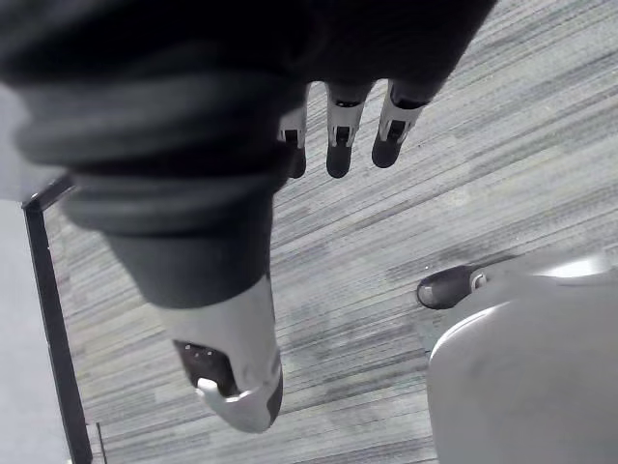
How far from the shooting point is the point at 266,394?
7.9 cm

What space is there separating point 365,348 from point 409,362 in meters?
0.088

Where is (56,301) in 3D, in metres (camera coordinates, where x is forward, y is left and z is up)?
(0.918, 0.774, -0.184)

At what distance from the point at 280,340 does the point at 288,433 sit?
19.9 centimetres

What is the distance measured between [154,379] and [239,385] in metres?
0.895

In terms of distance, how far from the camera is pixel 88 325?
0.939m

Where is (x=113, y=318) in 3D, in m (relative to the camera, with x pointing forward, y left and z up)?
(0.896, 0.577, -0.232)

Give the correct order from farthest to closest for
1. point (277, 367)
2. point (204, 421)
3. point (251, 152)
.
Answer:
point (204, 421)
point (277, 367)
point (251, 152)

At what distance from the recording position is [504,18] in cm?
58.5

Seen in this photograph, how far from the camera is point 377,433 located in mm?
572

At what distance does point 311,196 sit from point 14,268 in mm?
907

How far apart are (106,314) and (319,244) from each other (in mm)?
727

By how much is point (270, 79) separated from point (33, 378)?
111.9cm

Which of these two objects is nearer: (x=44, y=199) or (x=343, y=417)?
(x=343, y=417)

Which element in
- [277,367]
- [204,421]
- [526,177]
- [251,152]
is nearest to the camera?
[251,152]

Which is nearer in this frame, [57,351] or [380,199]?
[380,199]

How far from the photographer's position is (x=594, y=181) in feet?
1.648

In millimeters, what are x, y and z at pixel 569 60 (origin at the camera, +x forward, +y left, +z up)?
(535, -508, 346)

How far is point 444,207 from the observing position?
0.583 m

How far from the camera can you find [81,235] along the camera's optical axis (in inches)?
39.88

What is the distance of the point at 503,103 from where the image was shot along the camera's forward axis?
56.7cm

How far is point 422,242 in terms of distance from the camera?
1.936ft

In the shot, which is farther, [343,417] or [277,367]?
[343,417]
